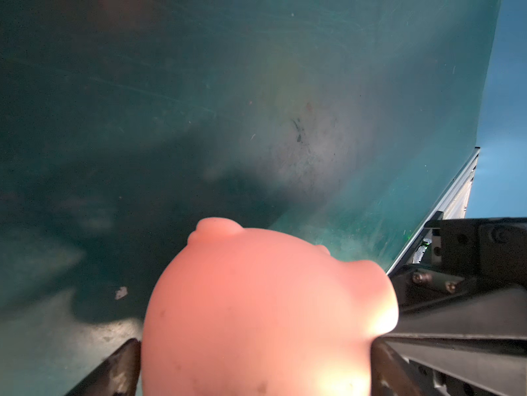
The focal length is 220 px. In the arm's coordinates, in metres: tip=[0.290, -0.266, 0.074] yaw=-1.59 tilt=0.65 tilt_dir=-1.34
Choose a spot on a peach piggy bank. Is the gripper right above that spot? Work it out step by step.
Peach piggy bank: at (265, 316)
Spot straight below the gripper: (253, 331)
Offset right in the image ~ -0.005 m, after correcting for the viewing angle (in raw pixels, the point is right of the landing spot)
Offset up in the image ~ 0.021 m
Image right, in the arm's axes = (cos(yaw), sin(yaw)) = (cos(-1.59), sin(-1.59)) = (-0.019, -1.000)
Image up, in the arm's axes = (-sin(yaw), cos(yaw)) = (1.000, -0.019)
Move = offset right * image right + offset up * image up = -0.005 * (-0.019, -1.000) + 0.021 * (1.000, -0.019) = (0.021, 0.005) m
Goal = tip + move = (0.290, -0.266) + (0.021, 0.005) = (0.311, -0.261) m
Length of the move = sqrt(0.021**2 + 0.005**2) = 0.022 m
Lined up (within 0.02 m)? 0.022 >= 0.02, so no
